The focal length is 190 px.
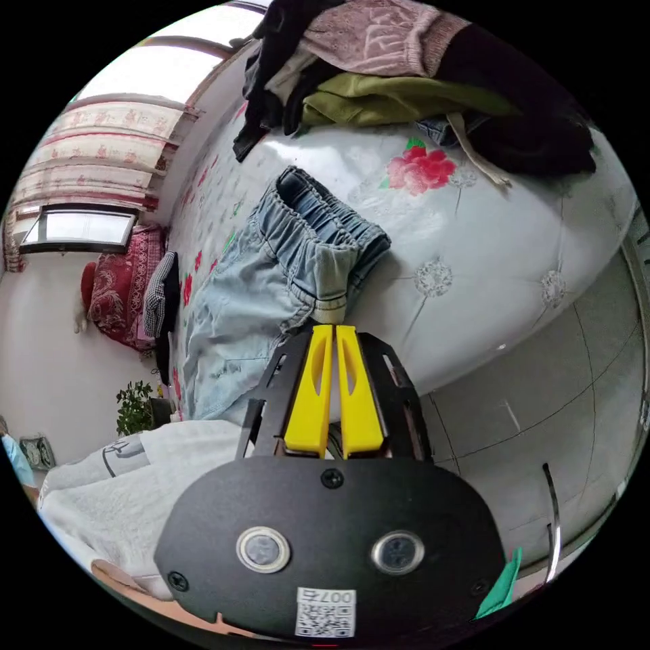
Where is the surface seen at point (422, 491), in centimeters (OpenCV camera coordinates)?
(2.8, 4.5, 3.8)

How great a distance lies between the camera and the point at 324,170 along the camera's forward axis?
0.610 feet

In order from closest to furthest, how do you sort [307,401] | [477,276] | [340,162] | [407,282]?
1. [307,401]
2. [477,276]
3. [407,282]
4. [340,162]

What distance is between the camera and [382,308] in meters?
0.15

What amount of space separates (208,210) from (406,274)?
0.64 metres

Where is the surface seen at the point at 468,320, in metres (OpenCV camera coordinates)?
(0.098, -0.008, 0.109)

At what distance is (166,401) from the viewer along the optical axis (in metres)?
0.78

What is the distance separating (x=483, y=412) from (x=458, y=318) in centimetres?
80.0

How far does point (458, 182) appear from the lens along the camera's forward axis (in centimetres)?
10.3

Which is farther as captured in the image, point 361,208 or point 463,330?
point 361,208

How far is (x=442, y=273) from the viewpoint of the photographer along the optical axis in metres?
0.12

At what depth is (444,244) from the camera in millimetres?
116

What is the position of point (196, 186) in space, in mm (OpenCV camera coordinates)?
(-682, -764, 678)

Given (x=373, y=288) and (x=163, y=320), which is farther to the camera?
(x=163, y=320)

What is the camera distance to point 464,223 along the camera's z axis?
0.11 metres

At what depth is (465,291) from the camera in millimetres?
109

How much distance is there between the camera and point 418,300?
0.13m

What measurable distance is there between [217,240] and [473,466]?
126.0 centimetres

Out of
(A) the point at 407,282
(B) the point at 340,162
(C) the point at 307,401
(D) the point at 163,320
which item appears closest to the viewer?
(C) the point at 307,401

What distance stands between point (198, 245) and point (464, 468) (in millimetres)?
1389

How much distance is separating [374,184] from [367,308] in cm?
12.6

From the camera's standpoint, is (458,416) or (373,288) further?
(458,416)

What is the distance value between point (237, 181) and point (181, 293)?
48.0 centimetres
